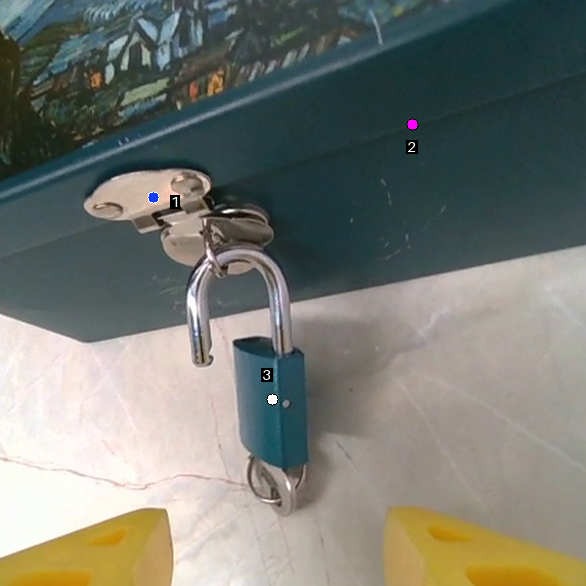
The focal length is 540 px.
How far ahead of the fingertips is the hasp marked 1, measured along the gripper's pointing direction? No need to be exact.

20 mm

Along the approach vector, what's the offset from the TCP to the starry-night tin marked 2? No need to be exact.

12 mm

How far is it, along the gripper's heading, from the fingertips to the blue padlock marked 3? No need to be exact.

27 mm

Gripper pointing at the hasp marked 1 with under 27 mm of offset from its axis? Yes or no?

No

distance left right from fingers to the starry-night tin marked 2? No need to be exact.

19 mm right

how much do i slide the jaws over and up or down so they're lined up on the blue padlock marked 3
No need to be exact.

1 mm left, 10 mm up

